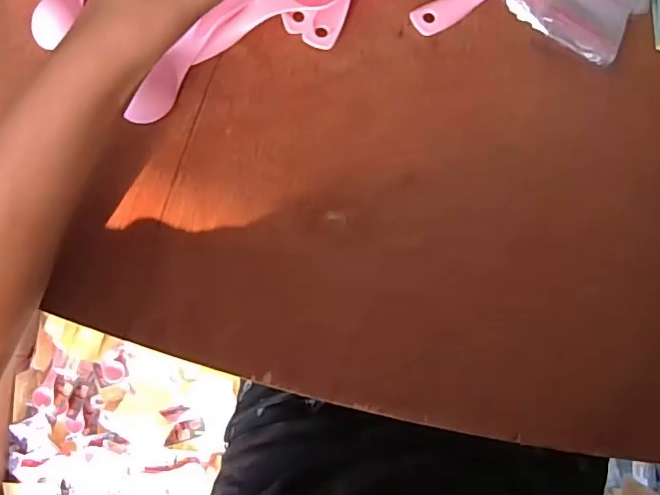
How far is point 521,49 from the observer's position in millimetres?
361

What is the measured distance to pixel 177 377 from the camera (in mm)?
973

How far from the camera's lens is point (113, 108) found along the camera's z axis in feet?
0.75

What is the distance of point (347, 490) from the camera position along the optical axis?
455 mm

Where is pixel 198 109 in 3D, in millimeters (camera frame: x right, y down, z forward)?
(-75, -77, 339)

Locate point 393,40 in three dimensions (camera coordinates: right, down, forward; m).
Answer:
(0.037, -0.124, 0.356)

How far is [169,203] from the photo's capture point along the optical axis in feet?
1.07

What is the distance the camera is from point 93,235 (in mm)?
321

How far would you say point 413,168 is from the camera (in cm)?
33.8

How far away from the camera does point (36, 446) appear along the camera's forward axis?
0.94m

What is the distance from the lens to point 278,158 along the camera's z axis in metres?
0.33

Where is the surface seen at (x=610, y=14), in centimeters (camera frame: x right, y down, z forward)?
(18.4, -15.2, 35.6)
